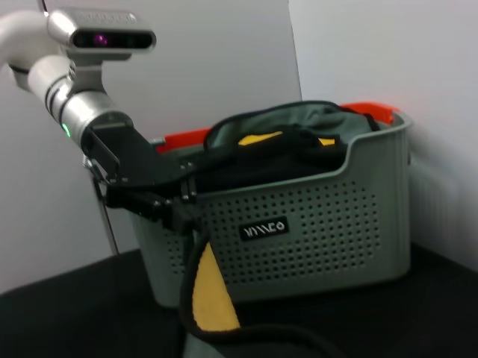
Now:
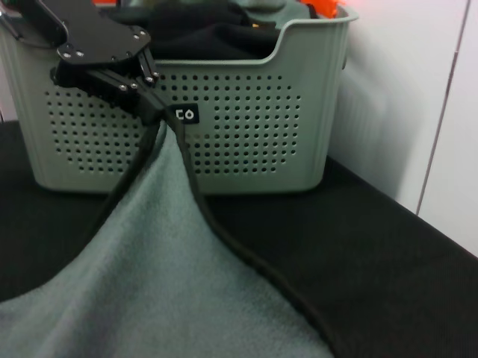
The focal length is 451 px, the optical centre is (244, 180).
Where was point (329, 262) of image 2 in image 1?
[435, 347]
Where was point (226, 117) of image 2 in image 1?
[312, 223]
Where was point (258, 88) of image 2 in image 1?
[336, 194]
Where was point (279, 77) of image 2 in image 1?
[353, 183]
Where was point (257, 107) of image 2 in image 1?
[338, 211]
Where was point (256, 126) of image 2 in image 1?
[339, 227]
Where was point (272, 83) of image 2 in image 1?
[347, 188]
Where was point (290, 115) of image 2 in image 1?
[368, 213]
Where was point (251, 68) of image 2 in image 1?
[327, 180]
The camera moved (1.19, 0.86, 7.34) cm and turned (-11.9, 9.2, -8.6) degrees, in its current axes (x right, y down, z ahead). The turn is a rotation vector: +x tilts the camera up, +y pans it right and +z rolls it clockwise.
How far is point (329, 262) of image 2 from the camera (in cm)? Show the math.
Match in image 1: (435, 347)
Lens distortion: small
With the camera's turn undone = (435, 347) rotated by (11.9, -9.2, 8.6) degrees = (329, 260)
Disparity in y = 260 − 262 = -2 px, too small to triangulate
Estimated depth ≈ 41.6 cm
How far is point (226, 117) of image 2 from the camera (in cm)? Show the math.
Match in image 1: (312, 223)
Lens distortion: small
With the camera's turn undone = (312, 223) rotated by (11.9, -9.2, 8.6) degrees = (239, 133)
Disparity in y = 133 − 117 = 16 px
Pixels from centre = 133 − 180 = -47 px
Depth = (focal length × move down − pixels from centre × move ahead) ÷ disparity = (451 × 0.86 − (-47) × 7.34) ÷ 16 = (387.86 − (-344.98)) ÷ 16 = 732.84 ÷ 16 = 45.8 cm
